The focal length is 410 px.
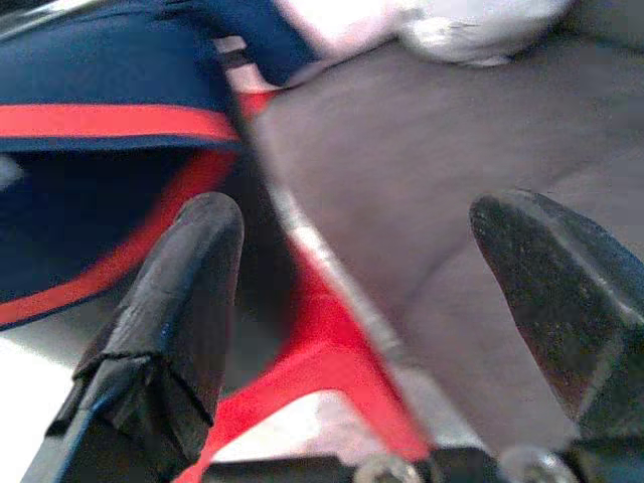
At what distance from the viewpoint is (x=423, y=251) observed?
1.533 ft

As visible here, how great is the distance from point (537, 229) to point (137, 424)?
0.076 metres

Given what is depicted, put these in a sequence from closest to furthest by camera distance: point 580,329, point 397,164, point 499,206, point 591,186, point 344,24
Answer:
point 580,329 < point 499,206 < point 591,186 < point 397,164 < point 344,24

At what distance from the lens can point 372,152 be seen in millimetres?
605

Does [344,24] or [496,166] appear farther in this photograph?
[344,24]

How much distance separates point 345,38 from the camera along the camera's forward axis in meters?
0.715

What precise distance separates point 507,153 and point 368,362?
0.991ft

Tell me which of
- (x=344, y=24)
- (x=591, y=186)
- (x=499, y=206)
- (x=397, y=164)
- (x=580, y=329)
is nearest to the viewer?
(x=580, y=329)

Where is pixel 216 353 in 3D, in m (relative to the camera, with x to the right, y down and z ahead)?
(-0.019, 0.021, 0.073)

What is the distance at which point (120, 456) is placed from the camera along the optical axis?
0.061 m

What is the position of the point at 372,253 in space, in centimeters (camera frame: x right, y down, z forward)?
(5.9, 2.3, 50.5)

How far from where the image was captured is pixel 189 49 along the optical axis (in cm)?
16.9

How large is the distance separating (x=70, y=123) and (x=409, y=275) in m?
0.383

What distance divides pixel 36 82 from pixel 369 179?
0.463 m

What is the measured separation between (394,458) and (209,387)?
3.3 cm

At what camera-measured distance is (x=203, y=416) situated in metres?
0.071

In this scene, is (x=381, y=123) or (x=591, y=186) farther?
(x=381, y=123)

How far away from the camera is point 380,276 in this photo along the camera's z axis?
491mm

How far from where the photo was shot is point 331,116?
0.707 m

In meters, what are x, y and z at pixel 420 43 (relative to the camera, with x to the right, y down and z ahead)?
(0.162, -0.326, 0.701)

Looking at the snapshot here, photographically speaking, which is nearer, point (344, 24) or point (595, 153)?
point (595, 153)

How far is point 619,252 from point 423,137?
53.2 cm

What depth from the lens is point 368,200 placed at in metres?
0.551
